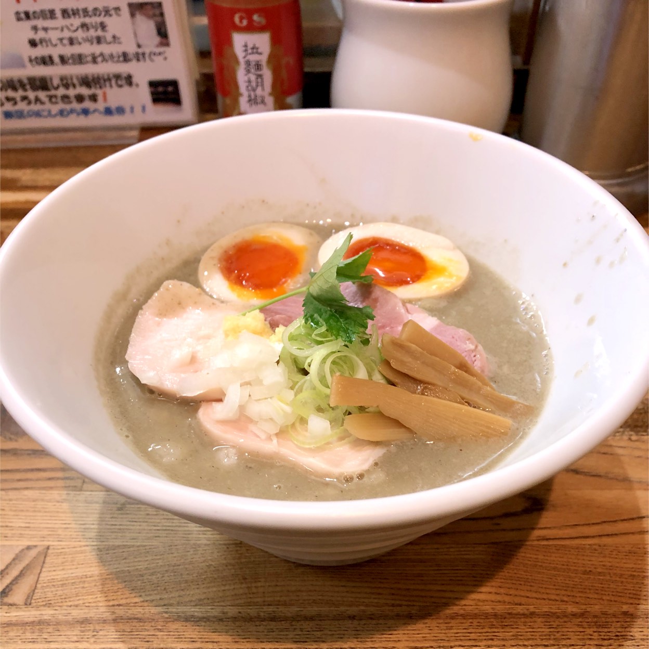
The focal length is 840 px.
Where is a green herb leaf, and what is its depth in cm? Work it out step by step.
Location: (334, 298)
Endpoints: (331, 333), (349, 234)
Size in pixels = sqrt((349 - 331)**2 + (333 - 234)**2) = 101 px
Physical size ~ 3.1 cm
Depth = focal length * physical size / size in pixels = 840 * 3.1 / 101 = 25.8 cm
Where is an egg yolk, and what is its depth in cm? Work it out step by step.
Location: (390, 261)
Endpoints: (349, 246), (426, 274)
Size in pixels = sqrt((426 - 349)**2 + (274 - 246)**2) = 82 px
Physical size ~ 3.2 cm
Depth = focal length * physical size / size in pixels = 840 * 3.2 / 82 = 32.8 cm
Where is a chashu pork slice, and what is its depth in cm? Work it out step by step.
Location: (388, 319)
Endpoints: (265, 307), (481, 346)
Size in pixels = sqrt((481 - 265)**2 + (346 - 307)**2) = 219 px
Physical size ~ 7.6 cm
Depth = focal length * physical size / size in pixels = 840 * 7.6 / 219 = 29.2 cm
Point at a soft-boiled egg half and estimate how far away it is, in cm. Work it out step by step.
Location: (403, 259)
Endpoints: (328, 238), (467, 276)
Size in pixels = sqrt((467 - 328)**2 + (276 - 238)**2) = 144 px
Physical size ~ 5.6 cm
Depth = focal length * physical size / size in pixels = 840 * 5.6 / 144 = 32.7 cm
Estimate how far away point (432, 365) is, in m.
0.26
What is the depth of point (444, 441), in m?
0.26
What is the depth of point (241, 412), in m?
0.27
